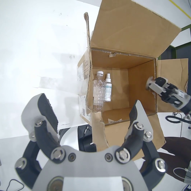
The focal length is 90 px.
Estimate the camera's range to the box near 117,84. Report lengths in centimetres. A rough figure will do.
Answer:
47
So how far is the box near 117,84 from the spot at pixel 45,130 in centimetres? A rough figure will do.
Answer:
44
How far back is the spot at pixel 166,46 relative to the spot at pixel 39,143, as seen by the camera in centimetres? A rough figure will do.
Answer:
25
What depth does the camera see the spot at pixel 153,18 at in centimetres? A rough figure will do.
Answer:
21
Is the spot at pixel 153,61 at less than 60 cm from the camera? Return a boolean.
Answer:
true
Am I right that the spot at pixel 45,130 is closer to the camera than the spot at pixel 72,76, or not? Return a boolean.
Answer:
true
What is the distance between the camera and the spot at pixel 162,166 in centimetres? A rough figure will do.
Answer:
6
